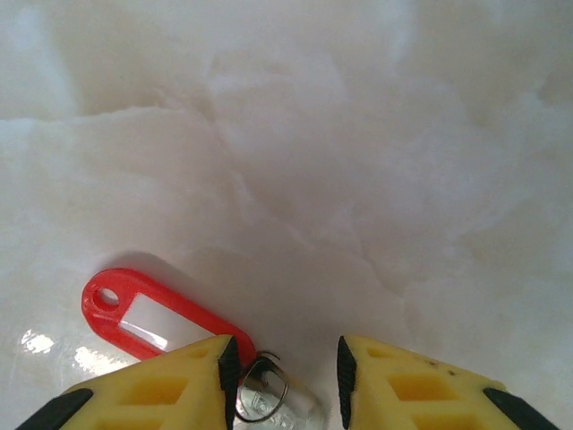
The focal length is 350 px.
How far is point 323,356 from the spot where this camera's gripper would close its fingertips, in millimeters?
11

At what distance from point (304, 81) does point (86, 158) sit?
2.26 inches

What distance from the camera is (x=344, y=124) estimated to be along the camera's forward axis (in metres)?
0.089

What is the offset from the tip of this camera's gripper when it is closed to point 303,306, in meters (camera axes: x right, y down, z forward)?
(0.004, -0.011, 0.002)

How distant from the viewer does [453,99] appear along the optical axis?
0.090 m

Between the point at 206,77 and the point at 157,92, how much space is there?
13 mm

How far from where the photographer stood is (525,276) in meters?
0.098

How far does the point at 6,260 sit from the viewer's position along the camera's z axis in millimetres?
89

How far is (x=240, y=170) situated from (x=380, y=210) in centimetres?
3.8

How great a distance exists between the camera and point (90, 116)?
8.5 cm

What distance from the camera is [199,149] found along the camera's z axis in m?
0.088

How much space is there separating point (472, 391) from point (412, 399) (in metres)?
0.014

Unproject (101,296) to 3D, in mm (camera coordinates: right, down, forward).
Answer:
(-49, 21, 92)

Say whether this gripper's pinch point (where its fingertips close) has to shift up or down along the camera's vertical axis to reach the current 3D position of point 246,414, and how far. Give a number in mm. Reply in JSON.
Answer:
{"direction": "down", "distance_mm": 20}

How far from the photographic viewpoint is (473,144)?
0.301 feet

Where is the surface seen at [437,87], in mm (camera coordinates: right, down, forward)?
(38, -33, 89)

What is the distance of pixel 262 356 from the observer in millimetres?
97

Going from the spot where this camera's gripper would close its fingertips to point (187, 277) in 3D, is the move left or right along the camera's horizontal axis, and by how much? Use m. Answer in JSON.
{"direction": "left", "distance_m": 0.027}

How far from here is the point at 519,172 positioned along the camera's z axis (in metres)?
0.094

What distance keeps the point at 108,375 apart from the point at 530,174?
112mm

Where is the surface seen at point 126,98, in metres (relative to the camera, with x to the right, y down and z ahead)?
(-0.039, -0.029, 0.085)

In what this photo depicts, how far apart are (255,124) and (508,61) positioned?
67 mm
